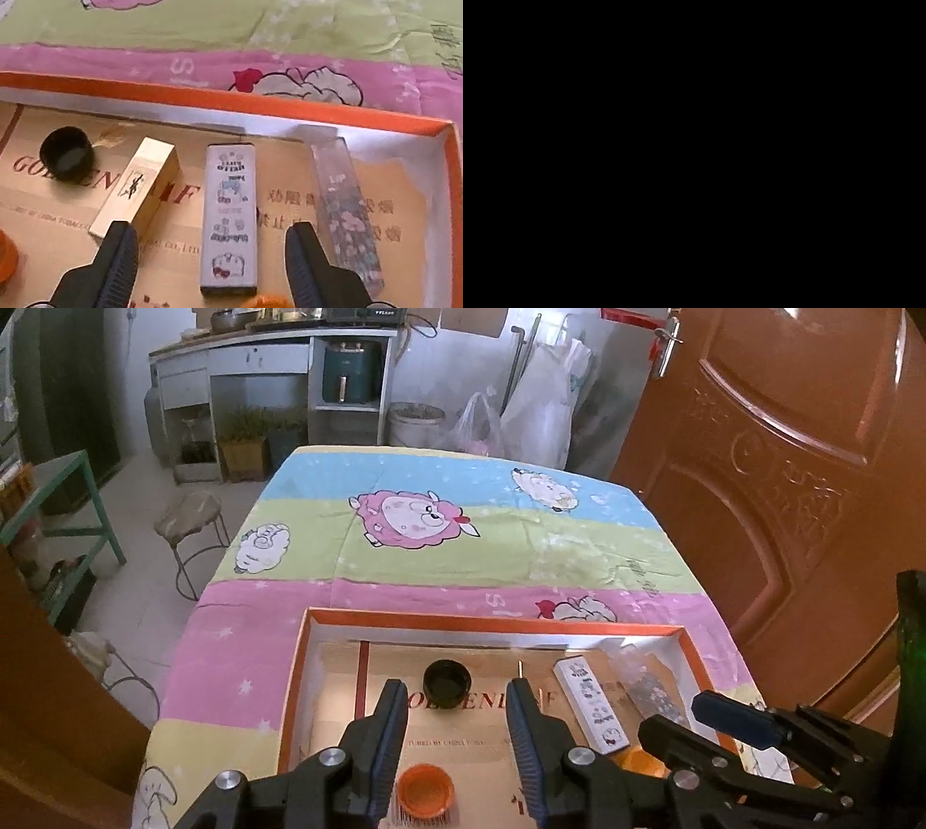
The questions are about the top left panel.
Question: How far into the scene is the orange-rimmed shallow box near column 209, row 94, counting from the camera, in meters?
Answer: 0.218 meters

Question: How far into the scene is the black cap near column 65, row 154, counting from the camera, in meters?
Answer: 0.230 meters

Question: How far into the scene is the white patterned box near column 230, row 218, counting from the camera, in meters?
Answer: 0.191 meters

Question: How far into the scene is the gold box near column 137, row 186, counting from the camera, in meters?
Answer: 0.199 meters

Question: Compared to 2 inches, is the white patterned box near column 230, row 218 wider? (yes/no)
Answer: no

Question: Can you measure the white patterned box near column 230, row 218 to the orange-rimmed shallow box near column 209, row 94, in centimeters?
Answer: 6.5 centimeters

